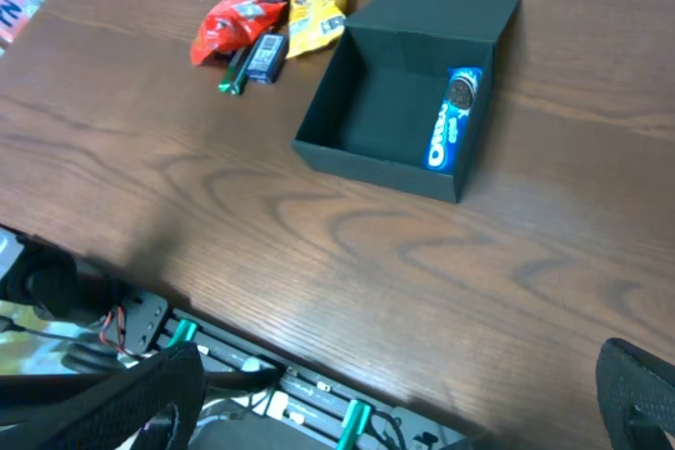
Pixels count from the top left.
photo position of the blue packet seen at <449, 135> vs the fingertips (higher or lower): Higher.
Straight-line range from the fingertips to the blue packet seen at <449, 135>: 16.2 in.
